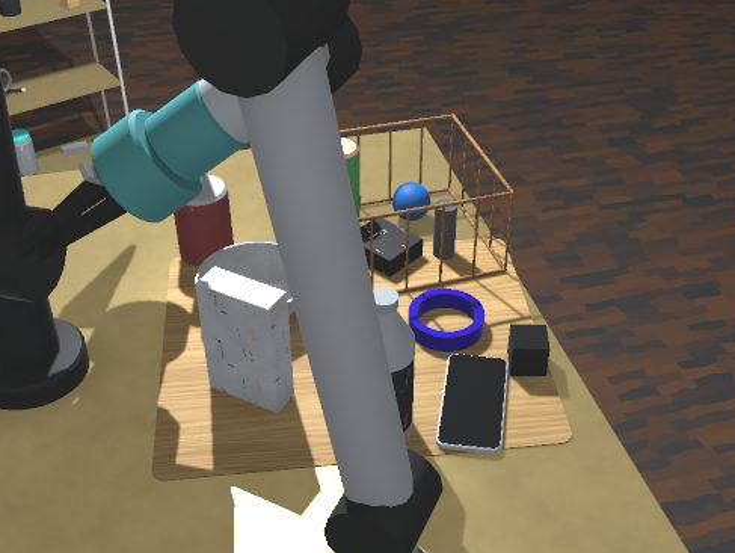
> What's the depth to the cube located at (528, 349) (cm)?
Approximately 118.1 centimetres.
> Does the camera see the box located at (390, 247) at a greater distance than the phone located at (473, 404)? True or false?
True.
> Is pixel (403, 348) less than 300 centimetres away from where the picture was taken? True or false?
True.
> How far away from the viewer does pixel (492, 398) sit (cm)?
Approximately 116.7 centimetres.
